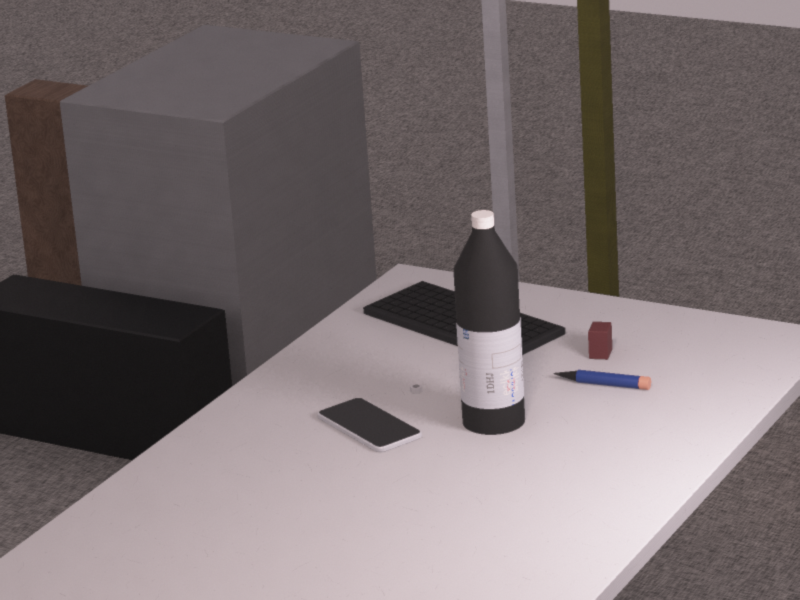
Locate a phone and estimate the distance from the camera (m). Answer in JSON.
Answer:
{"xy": [369, 424], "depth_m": 3.696}

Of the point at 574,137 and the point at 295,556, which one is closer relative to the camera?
the point at 295,556

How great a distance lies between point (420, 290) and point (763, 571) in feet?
4.504

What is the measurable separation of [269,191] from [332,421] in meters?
2.157

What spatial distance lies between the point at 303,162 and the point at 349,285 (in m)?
0.393

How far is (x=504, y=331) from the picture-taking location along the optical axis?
11.821ft

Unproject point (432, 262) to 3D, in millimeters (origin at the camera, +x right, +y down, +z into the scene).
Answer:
(83, -96, 6743)

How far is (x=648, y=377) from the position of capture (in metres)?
3.754

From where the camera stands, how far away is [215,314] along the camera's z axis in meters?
5.713

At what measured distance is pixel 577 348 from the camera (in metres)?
3.908

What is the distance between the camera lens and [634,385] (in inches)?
147.92

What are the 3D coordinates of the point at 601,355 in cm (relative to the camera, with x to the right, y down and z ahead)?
(29.4, 8.1, 386.2)

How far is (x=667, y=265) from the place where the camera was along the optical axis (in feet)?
21.737

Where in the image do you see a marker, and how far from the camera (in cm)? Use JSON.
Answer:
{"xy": [608, 379], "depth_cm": 377.0}

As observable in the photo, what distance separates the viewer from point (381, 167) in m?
7.414

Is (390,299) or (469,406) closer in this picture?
(469,406)

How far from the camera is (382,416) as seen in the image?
3717 mm

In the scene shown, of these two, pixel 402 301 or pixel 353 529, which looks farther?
pixel 402 301

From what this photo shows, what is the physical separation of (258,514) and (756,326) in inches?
34.82
